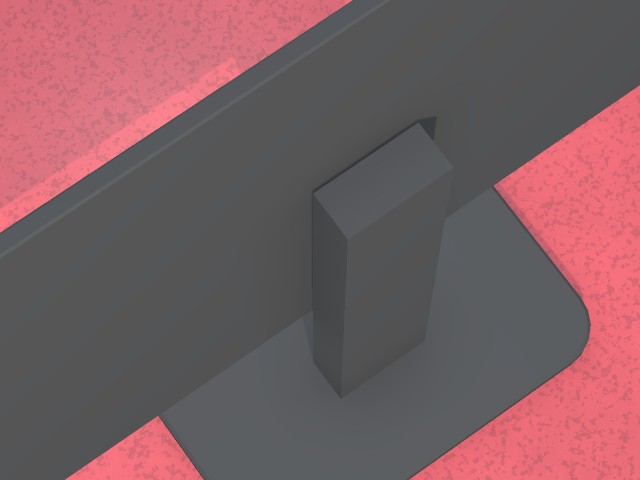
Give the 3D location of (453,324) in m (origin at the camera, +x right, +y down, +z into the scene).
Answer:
(0.071, 0.045, 1.252)

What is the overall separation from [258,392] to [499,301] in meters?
0.138

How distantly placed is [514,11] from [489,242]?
32.2cm

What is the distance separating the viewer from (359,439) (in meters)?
1.232

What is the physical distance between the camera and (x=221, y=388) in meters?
1.241

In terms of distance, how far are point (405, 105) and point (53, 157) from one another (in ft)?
1.205

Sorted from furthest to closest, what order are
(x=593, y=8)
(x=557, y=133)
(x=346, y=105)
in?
(x=557, y=133)
(x=593, y=8)
(x=346, y=105)

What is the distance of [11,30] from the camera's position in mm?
1315

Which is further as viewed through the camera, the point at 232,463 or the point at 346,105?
the point at 232,463

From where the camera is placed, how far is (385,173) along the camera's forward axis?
0.992 metres

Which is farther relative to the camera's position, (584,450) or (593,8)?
(584,450)

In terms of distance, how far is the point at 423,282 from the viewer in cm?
113.5

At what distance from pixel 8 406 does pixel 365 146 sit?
184mm

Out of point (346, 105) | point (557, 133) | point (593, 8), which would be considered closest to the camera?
point (346, 105)

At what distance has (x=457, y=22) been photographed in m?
0.924

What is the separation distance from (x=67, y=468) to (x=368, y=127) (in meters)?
0.258

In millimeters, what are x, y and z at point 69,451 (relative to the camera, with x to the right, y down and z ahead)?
(-116, 98, 1094)

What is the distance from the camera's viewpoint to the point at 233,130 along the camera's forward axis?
0.864m

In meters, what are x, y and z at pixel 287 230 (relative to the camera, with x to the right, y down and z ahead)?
(-0.014, -0.004, 1.016)

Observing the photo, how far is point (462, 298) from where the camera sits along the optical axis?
4.122ft

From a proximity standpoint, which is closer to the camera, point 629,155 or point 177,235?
point 177,235

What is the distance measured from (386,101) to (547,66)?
0.133 meters

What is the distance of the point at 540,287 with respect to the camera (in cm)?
125.8
